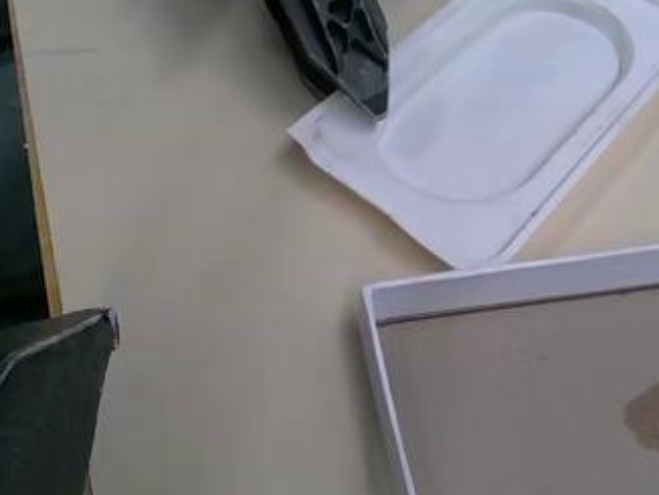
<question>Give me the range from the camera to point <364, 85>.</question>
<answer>29.1 cm</answer>
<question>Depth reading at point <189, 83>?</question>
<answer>32.7 cm</answer>
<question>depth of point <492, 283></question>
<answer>25.1 cm</answer>
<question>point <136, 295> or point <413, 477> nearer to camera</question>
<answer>point <413, 477></answer>
